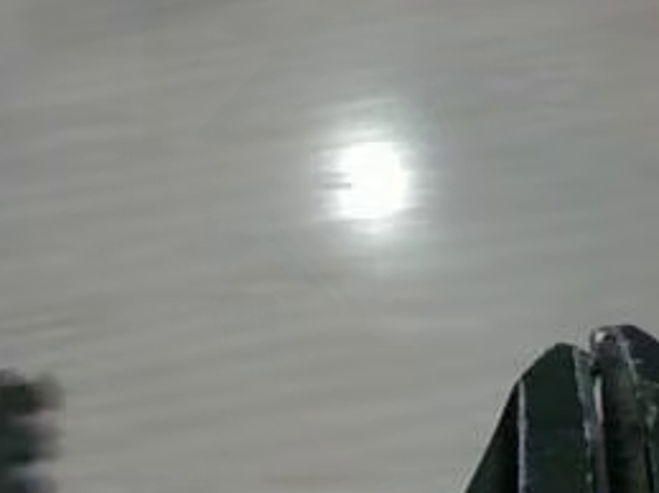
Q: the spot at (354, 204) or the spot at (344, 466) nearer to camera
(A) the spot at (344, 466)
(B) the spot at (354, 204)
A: A
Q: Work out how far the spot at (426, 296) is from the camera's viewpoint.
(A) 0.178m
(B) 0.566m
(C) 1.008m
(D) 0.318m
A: C
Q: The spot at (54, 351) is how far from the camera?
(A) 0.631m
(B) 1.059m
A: B
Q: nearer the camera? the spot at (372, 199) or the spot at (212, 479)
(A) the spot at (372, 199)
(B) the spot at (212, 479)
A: B
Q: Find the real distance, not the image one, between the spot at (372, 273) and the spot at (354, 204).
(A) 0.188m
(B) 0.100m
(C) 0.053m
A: B
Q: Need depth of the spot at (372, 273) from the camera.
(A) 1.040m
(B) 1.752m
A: A
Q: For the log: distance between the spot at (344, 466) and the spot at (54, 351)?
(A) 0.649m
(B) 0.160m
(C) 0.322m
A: C
